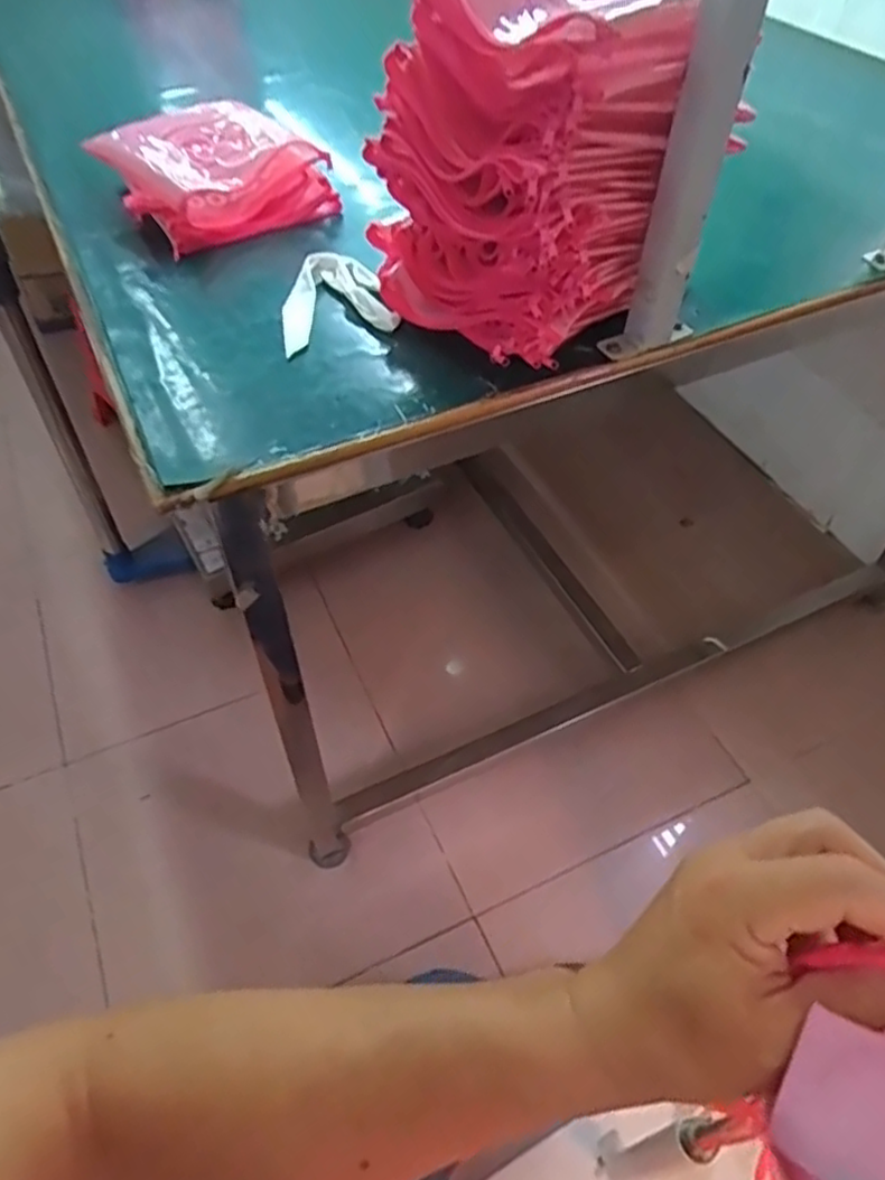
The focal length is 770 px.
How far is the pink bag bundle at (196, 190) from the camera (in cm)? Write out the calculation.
Edge pixels: (125, 208), (327, 152)
Physical span ~ 23.9 cm
Span in pixels = sqrt((327 - 125)**2 + (208 - 152)**2) = 210 px
Distance = focal length * physical span / span in pixels = 770 * 23.9 / 210 = 87.6 cm
